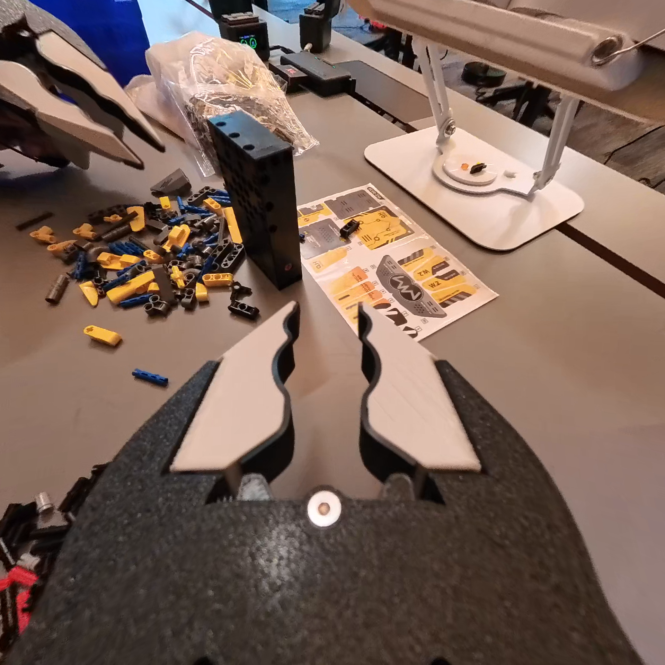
So how far away from us is point <236, 319> in this picture, in inches? Tell me briefly. The z-distance from the camera to point <236, 319> is 8.5 inches.
Distance of point <571, 80> relative to point <274, 276>, in inches? Tell me briefly. Between point <274, 276> and point <571, 80>, the distance is 8.9 inches.
Roughly how much farther back than point <571, 80> is point <123, 176>, in inches? Use a full sentence. The depth offset of point <123, 176> relative to point <571, 80> is 5.5 inches.
7 inches: is point <442, 272> farther than that from the camera? Yes.
